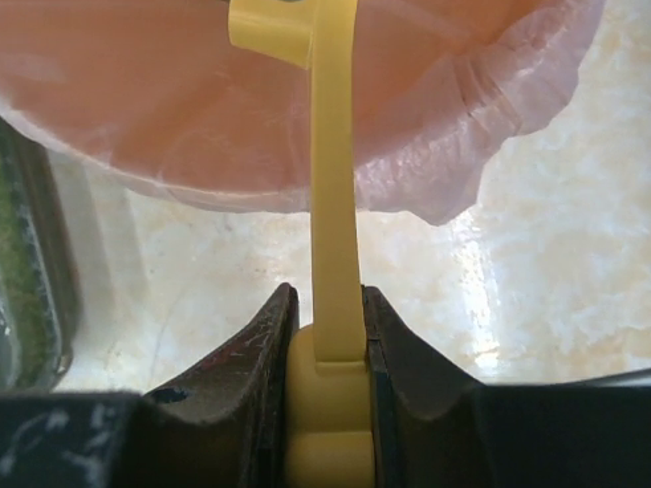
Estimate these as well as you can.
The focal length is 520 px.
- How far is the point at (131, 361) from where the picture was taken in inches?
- About 17 inches.
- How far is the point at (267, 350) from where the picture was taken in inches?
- About 4 inches.
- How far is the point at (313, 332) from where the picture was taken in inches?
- About 4 inches.
